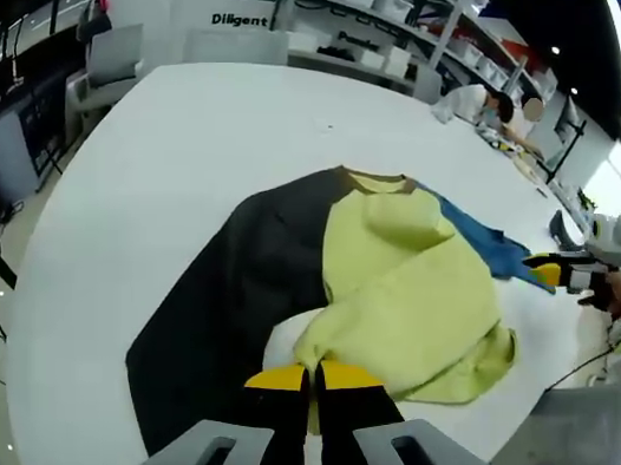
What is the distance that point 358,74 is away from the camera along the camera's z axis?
2304 mm

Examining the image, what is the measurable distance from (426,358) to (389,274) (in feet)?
0.266

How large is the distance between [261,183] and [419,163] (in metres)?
0.351

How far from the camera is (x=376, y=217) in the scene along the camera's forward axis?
0.269 metres

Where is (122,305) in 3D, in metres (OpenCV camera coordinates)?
(-0.162, 0.058, 0.163)

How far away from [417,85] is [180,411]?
2.177 m

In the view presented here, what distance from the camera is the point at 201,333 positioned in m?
0.166

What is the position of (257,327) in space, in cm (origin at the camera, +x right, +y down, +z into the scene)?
(-4.1, 7.4, 18.3)

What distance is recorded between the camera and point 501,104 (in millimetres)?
1297

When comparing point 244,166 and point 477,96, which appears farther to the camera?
point 477,96

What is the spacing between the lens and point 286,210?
26.6 centimetres

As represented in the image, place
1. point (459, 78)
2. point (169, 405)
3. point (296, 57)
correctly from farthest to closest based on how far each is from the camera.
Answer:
1. point (459, 78)
2. point (296, 57)
3. point (169, 405)

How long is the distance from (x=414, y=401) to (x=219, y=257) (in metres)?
0.218

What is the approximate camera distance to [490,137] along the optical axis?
1031 mm

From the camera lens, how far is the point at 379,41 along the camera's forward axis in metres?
2.161

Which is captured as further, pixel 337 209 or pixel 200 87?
pixel 200 87

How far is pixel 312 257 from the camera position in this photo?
0.233m

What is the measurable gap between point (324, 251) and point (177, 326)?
15.0 centimetres

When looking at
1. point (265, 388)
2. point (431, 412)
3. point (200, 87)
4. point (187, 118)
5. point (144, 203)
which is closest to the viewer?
point (265, 388)

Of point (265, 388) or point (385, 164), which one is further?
point (385, 164)

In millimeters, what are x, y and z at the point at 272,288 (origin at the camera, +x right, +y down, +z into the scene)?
(-33, 47, 206)

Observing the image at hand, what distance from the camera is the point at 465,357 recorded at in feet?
0.626
